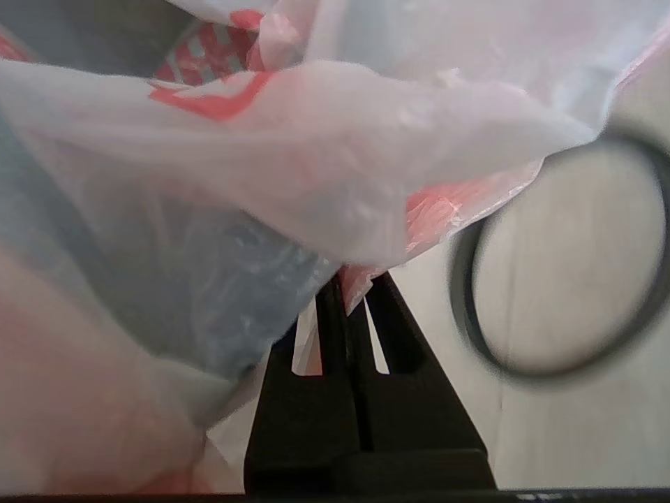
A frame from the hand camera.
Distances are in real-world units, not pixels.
The distance separating the point at (592, 296) and the point at (443, 327) is roughly 16.8 cm.
The camera is separated from the point at (664, 265) by 49.4 cm.
Between the point at (631, 387) and the point at (557, 258), the object deeper in the scene is the point at (631, 387).
Between the point at (592, 296) and the point at (652, 388), the more distant from the lens is the point at (652, 388).
Measured from the camera, the point at (638, 255) is 47.8 cm away.
distance from the point at (652, 388) to the point at (557, 258) is roughly 25.9 cm
From the look of it, the point at (443, 327) is 42.9 cm from the camera.
